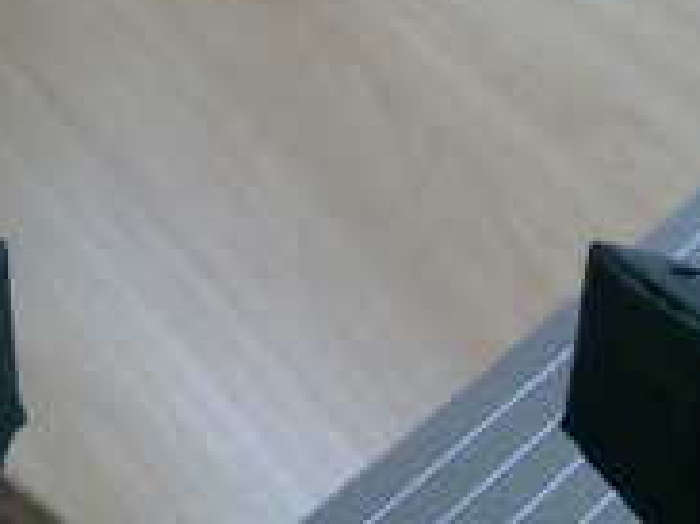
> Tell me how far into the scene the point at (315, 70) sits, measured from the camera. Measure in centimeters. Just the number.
32.4
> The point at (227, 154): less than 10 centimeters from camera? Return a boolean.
false
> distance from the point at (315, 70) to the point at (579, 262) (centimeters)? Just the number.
12.0
